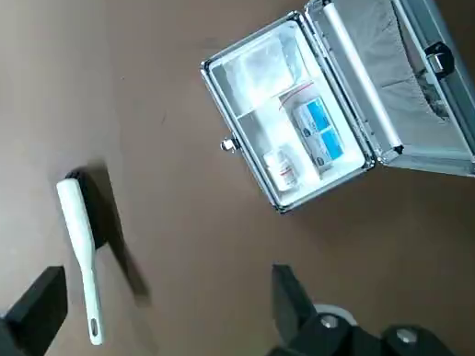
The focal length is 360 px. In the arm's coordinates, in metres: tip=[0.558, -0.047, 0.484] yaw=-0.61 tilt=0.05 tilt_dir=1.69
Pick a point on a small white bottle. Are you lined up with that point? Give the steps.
Small white bottle: pixel (279, 165)
Going straight down, the gripper lands at: (196, 153)
Gap right in the picture ≈ 0.124 m
Gap up in the picture ≈ -0.008 m
Picture right, in the arm's axes = (cos(yaw), sin(yaw)) = (cos(-0.61), sin(-0.61)) = (0.820, -0.573)
Picture up, in the arm's axes = (-sin(yaw), cos(yaw)) = (0.573, 0.820)
Move = gap right · picture right + gap up · picture up = 0.124 · (0.820, -0.573) + (-0.008) · (0.573, 0.820) = (0.097, -0.078) m
Target = tip + move = (0.558, -0.047) + (0.097, -0.078) = (0.655, -0.125) m
Distance to move = √(0.097² + (-0.078)²) = 0.124 m
Lined up (within 0.02 m)? 0.124 ≥ 0.02, so no
